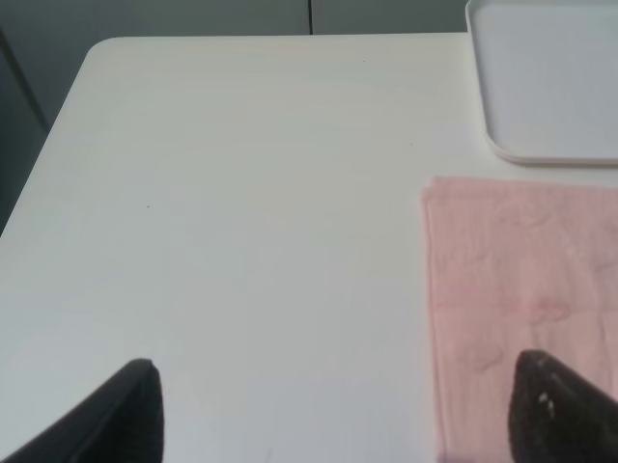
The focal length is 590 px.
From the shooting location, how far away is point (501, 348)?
0.39 m

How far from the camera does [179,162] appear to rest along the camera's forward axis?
20.17 inches

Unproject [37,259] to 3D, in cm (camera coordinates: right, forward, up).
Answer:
(-20.4, 44.7, -2.4)

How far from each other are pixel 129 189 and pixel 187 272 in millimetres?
104

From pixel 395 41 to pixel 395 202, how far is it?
0.23 meters

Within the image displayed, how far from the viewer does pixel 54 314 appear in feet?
1.36

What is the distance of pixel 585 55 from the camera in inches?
23.58

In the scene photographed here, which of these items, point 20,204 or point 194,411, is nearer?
point 194,411

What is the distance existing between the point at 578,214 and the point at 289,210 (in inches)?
9.04

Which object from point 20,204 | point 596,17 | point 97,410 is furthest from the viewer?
point 596,17

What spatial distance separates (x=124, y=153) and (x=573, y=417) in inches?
19.07

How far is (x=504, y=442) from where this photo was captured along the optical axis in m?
0.35

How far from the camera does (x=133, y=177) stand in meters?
0.50

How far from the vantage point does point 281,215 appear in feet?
1.55

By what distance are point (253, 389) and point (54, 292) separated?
166 mm

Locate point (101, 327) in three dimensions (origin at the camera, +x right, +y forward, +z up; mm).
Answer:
(-142, 409, -68)

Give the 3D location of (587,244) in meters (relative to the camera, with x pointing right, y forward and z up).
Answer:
(0.212, 0.450, -0.012)

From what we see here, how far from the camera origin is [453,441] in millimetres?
356

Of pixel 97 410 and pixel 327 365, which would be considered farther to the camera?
pixel 327 365

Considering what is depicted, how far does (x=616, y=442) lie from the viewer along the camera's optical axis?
78 millimetres

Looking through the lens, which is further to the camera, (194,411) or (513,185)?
(513,185)

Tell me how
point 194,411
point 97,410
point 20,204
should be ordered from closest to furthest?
point 97,410, point 194,411, point 20,204

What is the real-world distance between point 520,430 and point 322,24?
62.8 cm
